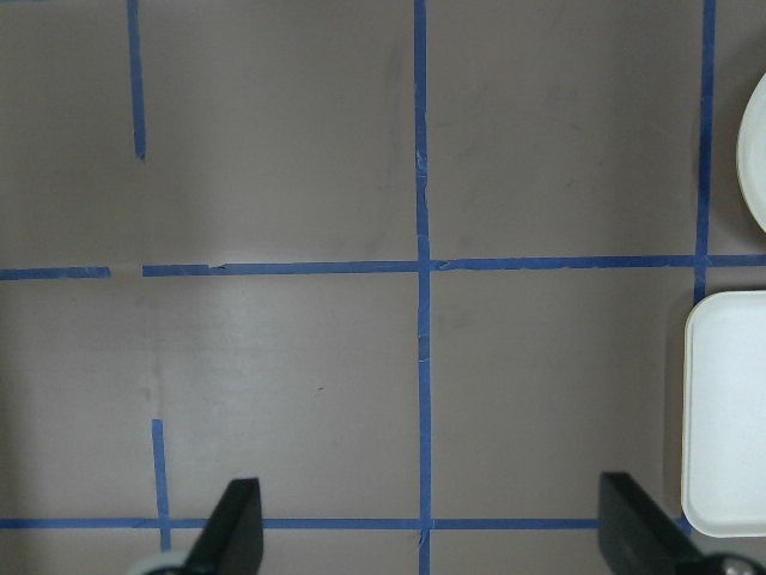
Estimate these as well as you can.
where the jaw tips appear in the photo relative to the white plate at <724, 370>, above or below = below
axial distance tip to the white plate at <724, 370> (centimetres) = 32.2
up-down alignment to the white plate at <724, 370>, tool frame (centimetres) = 5.1 down
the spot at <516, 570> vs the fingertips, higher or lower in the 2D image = lower
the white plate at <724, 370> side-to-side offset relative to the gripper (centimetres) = 28.3 right
